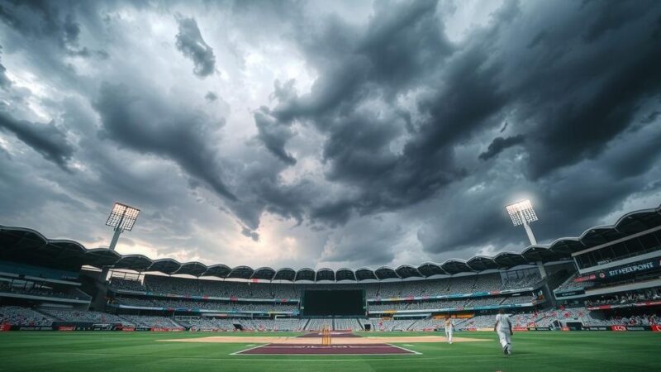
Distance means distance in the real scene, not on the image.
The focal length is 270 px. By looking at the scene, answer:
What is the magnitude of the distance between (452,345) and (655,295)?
41.0 metres

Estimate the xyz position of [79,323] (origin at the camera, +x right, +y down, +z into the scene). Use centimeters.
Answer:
(-4414, 2422, 4800)

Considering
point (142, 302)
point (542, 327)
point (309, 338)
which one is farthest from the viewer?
point (142, 302)

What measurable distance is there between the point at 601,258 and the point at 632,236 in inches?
319

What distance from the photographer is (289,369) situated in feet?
32.2

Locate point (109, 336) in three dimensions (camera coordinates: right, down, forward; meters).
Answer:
(-28.06, 19.04, 34.62)

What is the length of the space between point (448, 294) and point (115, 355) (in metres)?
75.5

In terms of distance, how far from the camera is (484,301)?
224 feet

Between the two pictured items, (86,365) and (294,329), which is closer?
(86,365)

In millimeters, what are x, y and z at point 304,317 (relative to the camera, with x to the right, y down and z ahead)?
(-7457, 37519, 78125)

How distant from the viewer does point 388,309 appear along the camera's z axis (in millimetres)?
77875

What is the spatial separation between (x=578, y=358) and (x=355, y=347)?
11701 millimetres

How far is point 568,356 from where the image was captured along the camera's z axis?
39.9ft

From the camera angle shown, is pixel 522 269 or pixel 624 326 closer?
pixel 624 326

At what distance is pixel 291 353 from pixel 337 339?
1645 cm

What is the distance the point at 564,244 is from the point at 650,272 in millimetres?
13667

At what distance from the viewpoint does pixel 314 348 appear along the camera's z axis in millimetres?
17484

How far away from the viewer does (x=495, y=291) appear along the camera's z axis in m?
66.5

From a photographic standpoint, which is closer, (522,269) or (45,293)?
(45,293)

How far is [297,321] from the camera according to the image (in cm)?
7356

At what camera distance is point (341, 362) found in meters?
11.4

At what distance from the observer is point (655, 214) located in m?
39.2

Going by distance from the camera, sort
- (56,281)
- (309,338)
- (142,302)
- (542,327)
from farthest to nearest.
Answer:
(142,302), (56,281), (542,327), (309,338)
